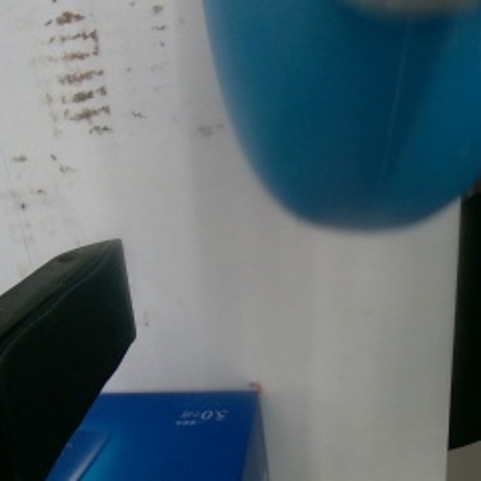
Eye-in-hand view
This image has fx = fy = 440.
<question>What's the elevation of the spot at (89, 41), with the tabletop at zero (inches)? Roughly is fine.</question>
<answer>0</answer>
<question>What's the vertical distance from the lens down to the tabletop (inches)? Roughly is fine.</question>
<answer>11</answer>
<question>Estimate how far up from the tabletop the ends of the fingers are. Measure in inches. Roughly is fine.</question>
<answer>7</answer>
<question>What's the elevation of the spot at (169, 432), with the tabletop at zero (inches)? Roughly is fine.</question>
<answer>2</answer>
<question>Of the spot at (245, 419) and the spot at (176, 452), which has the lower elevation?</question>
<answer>spot at (245, 419)</answer>
